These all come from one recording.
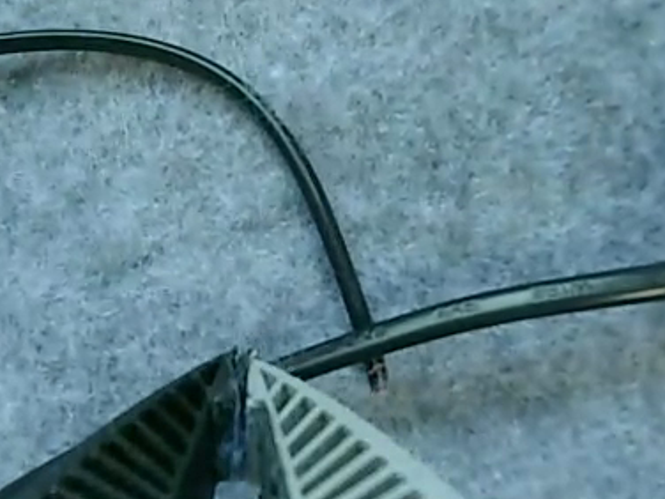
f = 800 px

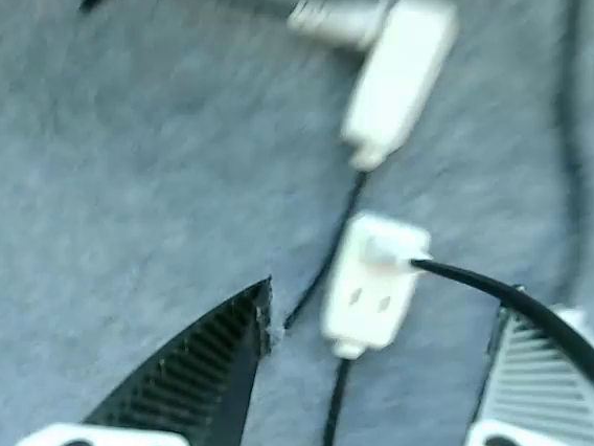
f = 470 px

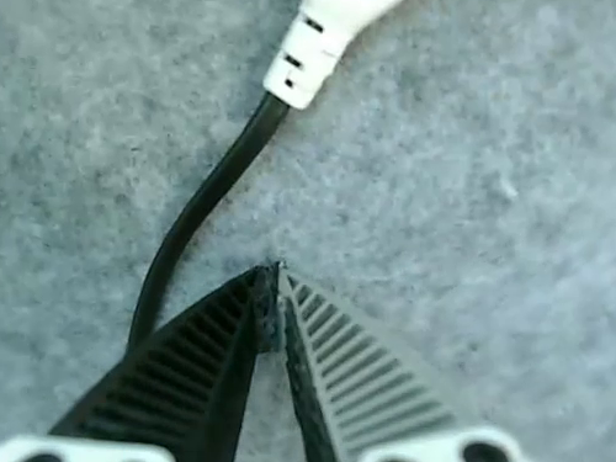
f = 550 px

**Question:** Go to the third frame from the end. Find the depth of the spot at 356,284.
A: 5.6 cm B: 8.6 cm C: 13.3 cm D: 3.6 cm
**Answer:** C: 13.3 cm

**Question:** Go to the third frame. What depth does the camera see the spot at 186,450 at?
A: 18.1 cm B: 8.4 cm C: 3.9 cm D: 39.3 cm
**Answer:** B: 8.4 cm

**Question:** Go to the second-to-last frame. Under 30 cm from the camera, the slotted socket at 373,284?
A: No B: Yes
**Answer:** B: Yes

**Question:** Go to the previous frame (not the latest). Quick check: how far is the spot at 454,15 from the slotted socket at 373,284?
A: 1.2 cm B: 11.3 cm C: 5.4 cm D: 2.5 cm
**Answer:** B: 11.3 cm

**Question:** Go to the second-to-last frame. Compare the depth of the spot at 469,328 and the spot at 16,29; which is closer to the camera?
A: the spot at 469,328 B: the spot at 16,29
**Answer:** A: the spot at 469,328

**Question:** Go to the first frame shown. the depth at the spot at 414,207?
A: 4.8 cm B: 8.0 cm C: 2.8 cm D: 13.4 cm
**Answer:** D: 13.4 cm

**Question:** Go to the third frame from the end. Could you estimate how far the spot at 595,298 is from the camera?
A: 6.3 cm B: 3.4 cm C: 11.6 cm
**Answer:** C: 11.6 cm

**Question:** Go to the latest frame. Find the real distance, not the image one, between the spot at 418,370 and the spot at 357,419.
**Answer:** 1.4 cm

